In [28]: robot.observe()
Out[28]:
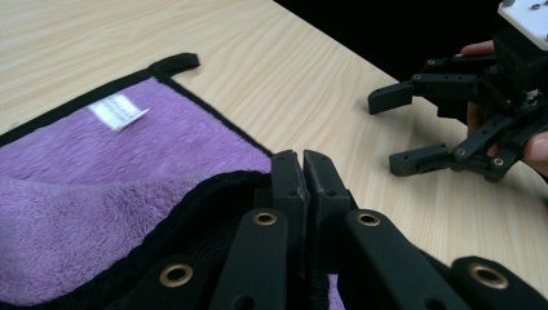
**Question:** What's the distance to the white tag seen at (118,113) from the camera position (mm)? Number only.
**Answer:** 164

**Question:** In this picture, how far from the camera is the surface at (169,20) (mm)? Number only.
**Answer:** 249

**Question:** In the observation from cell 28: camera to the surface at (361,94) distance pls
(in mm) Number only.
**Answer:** 291

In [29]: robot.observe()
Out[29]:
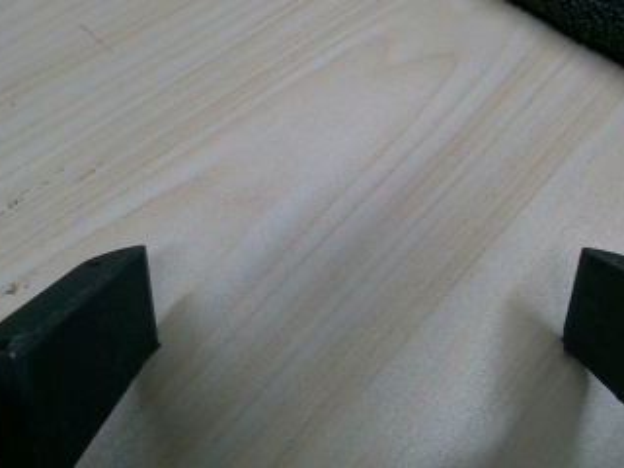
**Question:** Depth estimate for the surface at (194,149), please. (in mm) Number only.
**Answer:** 123

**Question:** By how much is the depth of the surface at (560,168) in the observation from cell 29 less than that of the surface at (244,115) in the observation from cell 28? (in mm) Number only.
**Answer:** 93

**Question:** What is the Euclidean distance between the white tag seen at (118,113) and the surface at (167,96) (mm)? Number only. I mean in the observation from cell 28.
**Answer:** 34

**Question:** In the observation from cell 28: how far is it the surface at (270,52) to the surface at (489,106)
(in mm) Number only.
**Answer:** 192

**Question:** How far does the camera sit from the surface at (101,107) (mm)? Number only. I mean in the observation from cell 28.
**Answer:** 163

